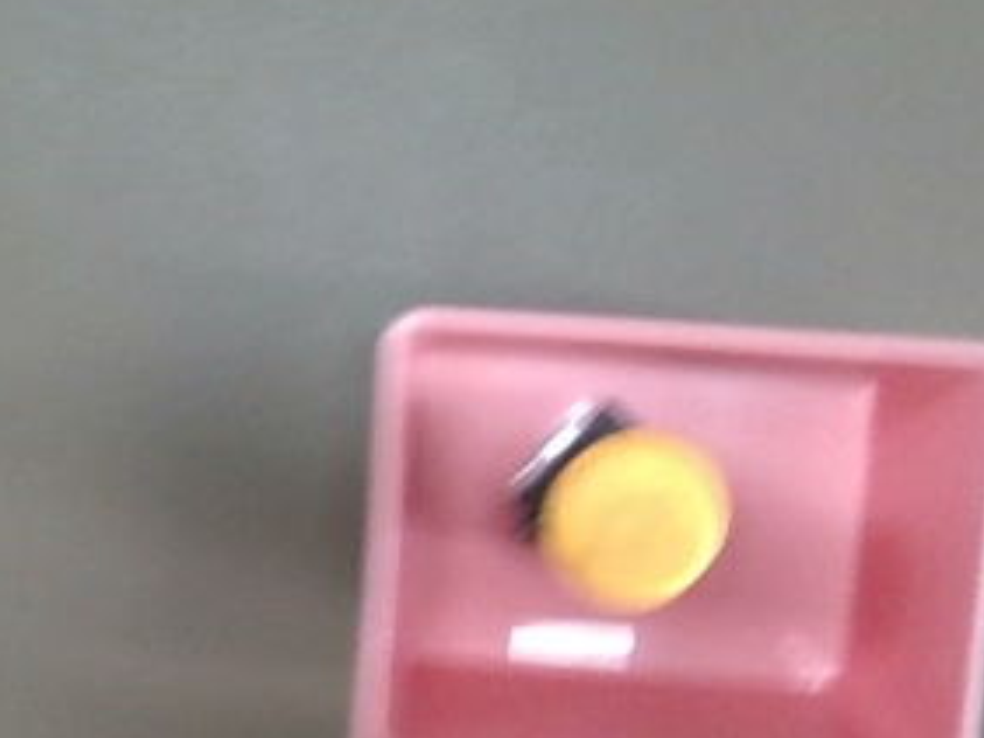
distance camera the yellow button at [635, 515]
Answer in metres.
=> 0.300 metres
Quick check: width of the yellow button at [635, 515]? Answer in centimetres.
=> 4.2 centimetres
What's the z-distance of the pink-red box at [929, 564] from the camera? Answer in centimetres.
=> 34.4 centimetres
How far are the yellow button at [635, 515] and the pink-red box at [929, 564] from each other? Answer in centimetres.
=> 9.7 centimetres
